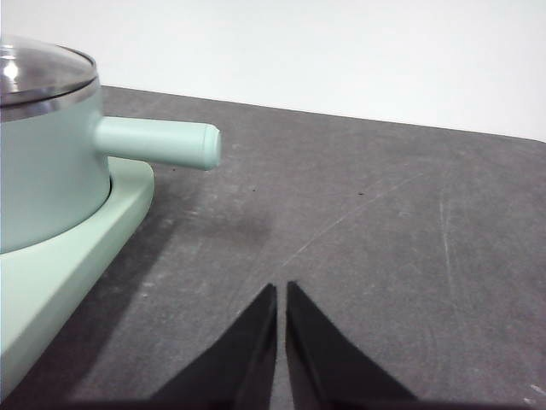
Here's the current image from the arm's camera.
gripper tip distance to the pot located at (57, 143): 0.181 metres
